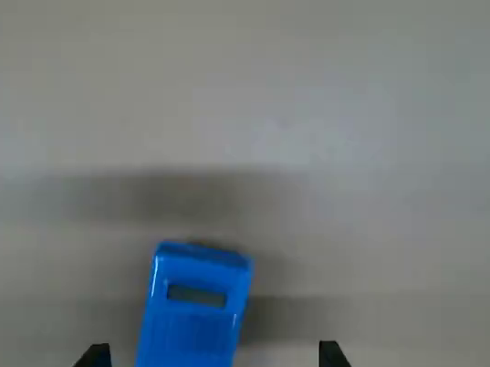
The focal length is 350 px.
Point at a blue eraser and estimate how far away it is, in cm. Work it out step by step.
Pixel: (198, 283)
Edge pixels: (139, 337), (233, 353)
Span in pixels = √((233 − 139)² + (353 − 337)²) = 95 px
Physical span ≈ 4.9 cm
Depth = focal length × physical span ÷ span in pixels = 350 × 4.9 ÷ 95 = 18.1 cm
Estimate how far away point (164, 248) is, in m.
0.18
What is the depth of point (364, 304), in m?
0.21
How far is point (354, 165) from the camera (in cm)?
19.9
